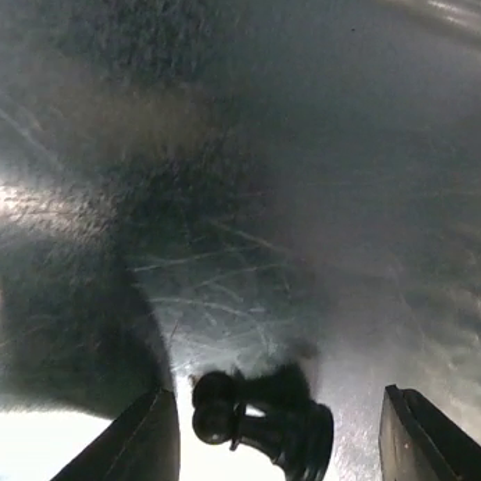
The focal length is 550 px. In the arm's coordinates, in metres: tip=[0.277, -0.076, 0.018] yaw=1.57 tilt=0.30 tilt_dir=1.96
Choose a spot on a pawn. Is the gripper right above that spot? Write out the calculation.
Pawn: at (292, 431)
Spot straight below the gripper: (280, 420)
Gap right in the picture ≈ 0.002 m
Gap up in the picture ≈ -0.002 m
Picture right, in the arm's axes = (cos(yaw), sin(yaw)) = (cos(1.57), sin(1.57)) = (0.001, 1.000)
Picture up, in the arm's axes = (-sin(yaw), cos(yaw)) = (-1.000, 0.001)
Move = gap right × picture right + gap up × picture up = 0.002 × (0.001, 1.000) + (-0.002) × (-1.000, 0.001) = (0.002, 0.002) m
Target = tip + move = (0.277, -0.076) + (0.002, 0.002) = (0.279, -0.074) m
Length of the move = √(0.002² + 0.002²) = 0.003 m
Lined up (within 0.02 m)? 0.003 < 0.02, so yes
